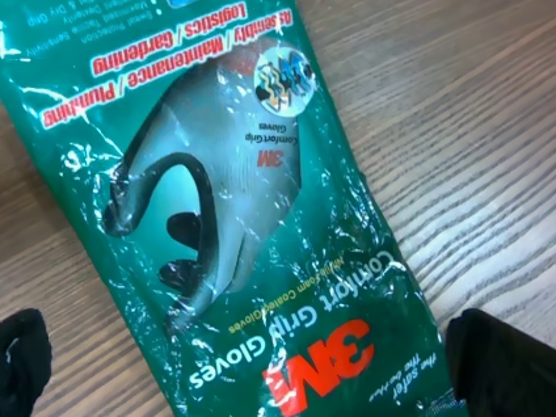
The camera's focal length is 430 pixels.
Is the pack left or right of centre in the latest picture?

left

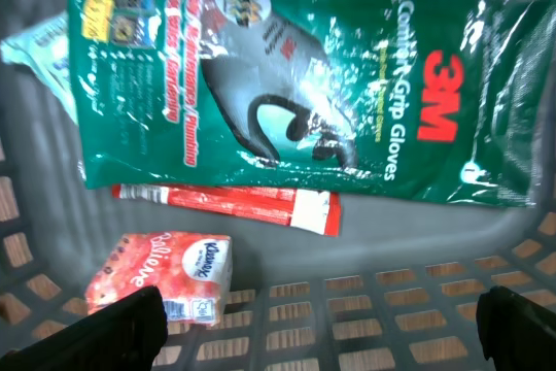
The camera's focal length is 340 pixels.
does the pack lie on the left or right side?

right

